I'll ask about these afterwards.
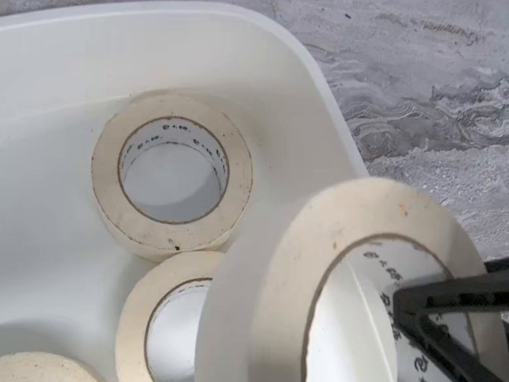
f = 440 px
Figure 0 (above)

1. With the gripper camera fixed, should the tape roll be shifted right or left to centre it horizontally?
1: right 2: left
1
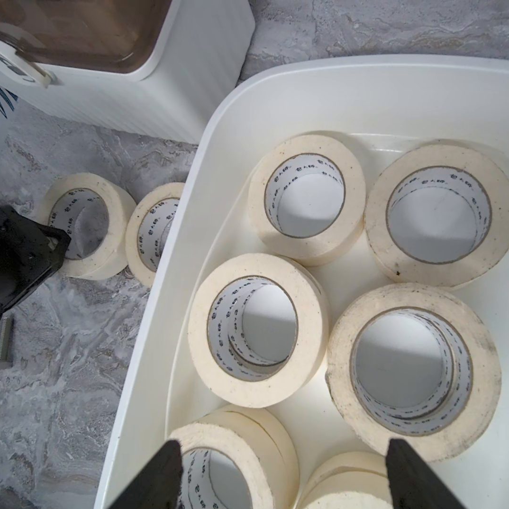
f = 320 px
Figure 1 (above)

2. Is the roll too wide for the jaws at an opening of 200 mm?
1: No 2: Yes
1
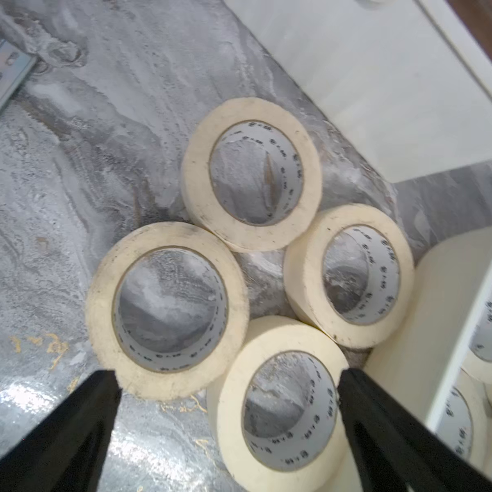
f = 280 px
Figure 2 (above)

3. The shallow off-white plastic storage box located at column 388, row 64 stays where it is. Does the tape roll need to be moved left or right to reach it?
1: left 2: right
2
